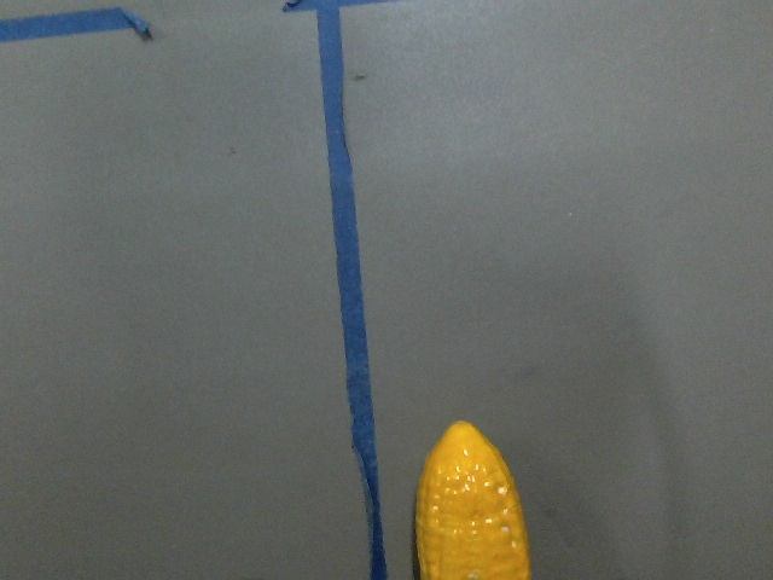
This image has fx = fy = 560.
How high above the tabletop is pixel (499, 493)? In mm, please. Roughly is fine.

30 millimetres

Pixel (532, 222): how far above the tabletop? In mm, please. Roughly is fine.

0 millimetres

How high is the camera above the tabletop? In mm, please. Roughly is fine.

238 millimetres

